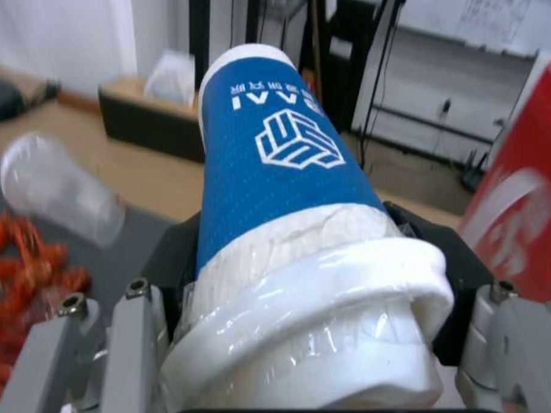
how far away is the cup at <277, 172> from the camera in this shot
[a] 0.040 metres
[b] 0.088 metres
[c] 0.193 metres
b
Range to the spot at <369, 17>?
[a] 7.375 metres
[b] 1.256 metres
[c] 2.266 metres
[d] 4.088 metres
c
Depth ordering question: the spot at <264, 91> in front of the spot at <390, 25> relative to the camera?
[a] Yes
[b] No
a
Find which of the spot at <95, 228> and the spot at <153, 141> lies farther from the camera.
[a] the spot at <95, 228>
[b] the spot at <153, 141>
b
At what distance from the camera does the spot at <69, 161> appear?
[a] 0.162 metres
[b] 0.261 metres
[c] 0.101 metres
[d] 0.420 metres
d
